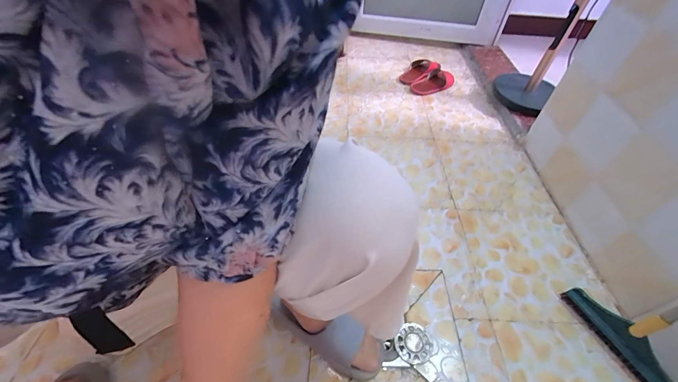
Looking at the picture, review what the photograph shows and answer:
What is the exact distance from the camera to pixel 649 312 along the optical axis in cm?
64.4

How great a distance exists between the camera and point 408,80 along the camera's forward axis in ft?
3.916

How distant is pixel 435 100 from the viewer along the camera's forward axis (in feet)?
3.772

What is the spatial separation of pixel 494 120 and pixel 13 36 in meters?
1.203

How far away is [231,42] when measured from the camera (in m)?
0.123

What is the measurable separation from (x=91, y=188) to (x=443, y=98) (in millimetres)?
1205

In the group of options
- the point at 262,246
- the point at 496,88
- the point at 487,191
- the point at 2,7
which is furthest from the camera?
the point at 496,88

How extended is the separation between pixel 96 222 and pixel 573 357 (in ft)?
2.674

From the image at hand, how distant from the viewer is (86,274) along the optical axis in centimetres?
16.2

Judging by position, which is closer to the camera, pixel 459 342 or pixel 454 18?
pixel 459 342

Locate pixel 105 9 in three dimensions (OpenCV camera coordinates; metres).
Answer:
(-0.082, -0.064, 0.107)

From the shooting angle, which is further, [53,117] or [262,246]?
[262,246]

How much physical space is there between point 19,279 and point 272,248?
0.402 ft

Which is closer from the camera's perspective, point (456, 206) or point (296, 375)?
point (296, 375)

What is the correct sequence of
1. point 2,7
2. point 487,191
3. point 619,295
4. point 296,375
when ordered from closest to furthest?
1. point 2,7
2. point 296,375
3. point 619,295
4. point 487,191

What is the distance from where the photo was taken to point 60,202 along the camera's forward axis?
0.420 feet

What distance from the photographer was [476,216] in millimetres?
842

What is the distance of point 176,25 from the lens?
100 mm

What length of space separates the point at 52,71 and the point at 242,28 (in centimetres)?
6.9

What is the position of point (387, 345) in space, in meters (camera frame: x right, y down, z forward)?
(0.100, 0.319, 0.626)

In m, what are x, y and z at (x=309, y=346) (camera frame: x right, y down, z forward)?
(-0.059, 0.303, 0.591)

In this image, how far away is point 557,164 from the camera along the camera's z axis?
2.695 feet

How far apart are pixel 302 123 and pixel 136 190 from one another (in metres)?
0.090
